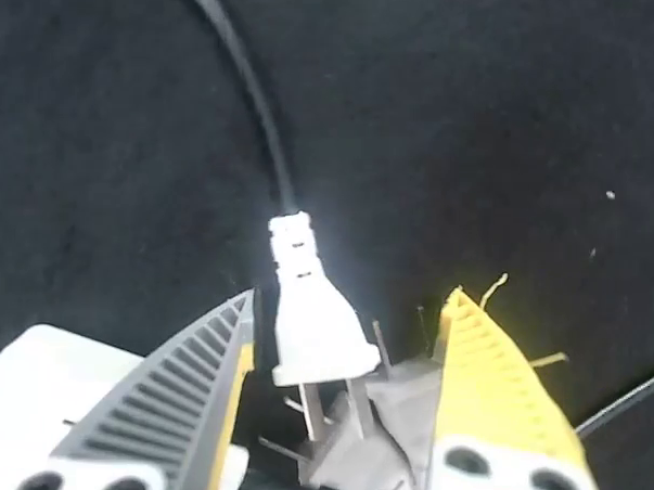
What depth does the camera see the white outlet block seen at (38,377) at in centimeters?

About 11.7 centimetres

What depth does the camera see the white two-prong plug seen at (310,320) at in centimeters?

About 12.0 centimetres

How far away does the spot at pixel (279,217) sit from the point where this was shot in centimeters?

About 12.2 centimetres

Can you tell me whether the spot at pixel (184,486) or the spot at pixel (136,327) is closer to the camera?

The spot at pixel (184,486)

The spot at pixel (143,275) — depth in centimeters?

About 12.1 centimetres

In this photo, does the spot at pixel (608,141) lie less than 30 centimetres from the point the shot was taken from?

Yep

